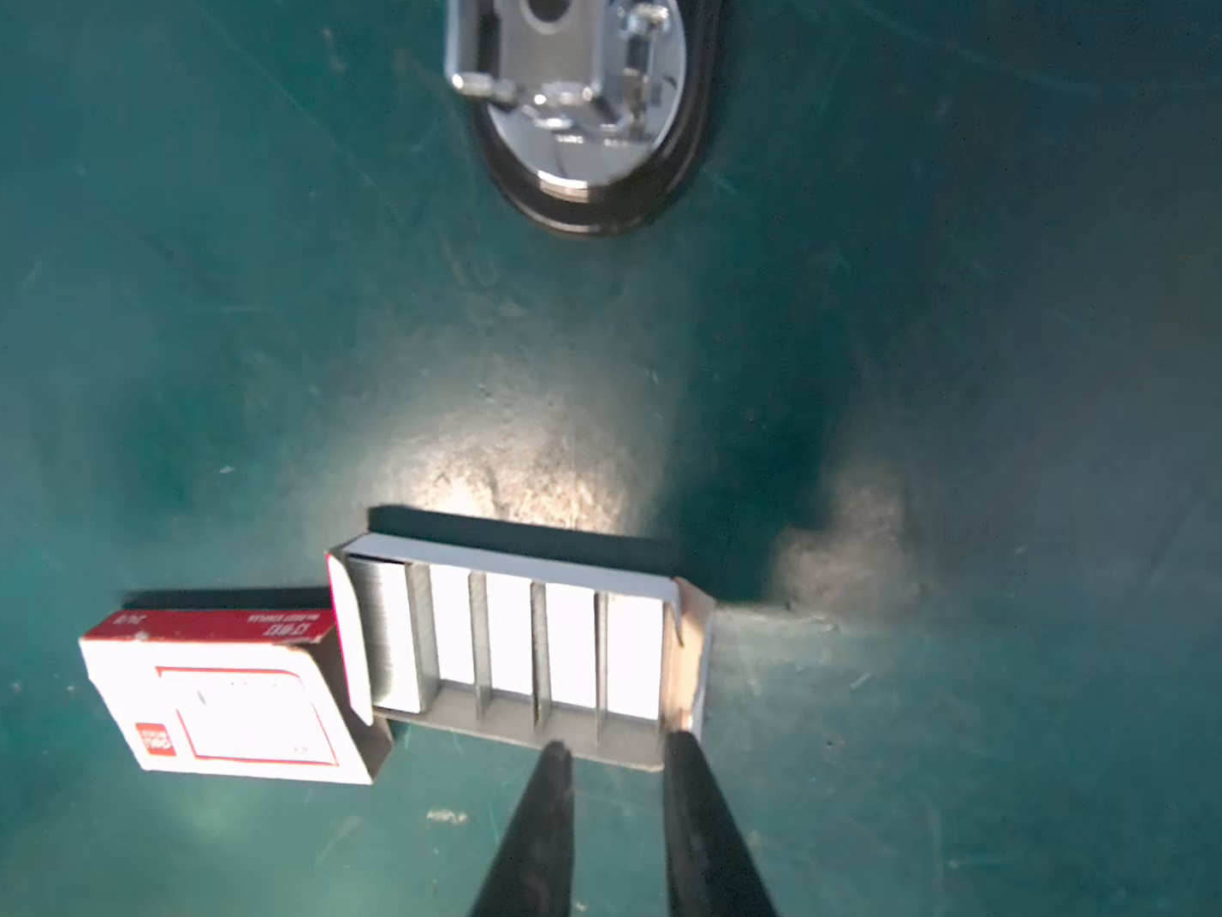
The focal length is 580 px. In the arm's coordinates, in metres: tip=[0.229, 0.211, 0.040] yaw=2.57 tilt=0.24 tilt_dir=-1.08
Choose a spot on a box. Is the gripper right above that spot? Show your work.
Box: pixel (235, 692)
Spot straight below the gripper: (626, 658)
Offset right in the image ≈ -0.089 m
Offset up in the image ≈ -0.018 m
Image right, in the arm's axes = (cos(yaw), sin(yaw)) = (cos(2.57), sin(2.57)) = (-0.841, 0.541)
Image up, in the arm's axes = (-sin(yaw), cos(yaw)) = (-0.541, -0.841)
Move = offset right · image right + offset up · image up = -0.089 · (-0.841, 0.541) + (-0.018) · (-0.541, -0.841) = (0.085, -0.033) m
Target = tip + move = (0.229, 0.211) + (0.085, -0.033) = (0.314, 0.178) m
Length of the move = √(0.085² + (-0.033)²) = 0.091 m
Lined up (within 0.02 m)? 0.091 ≥ 0.02, so no
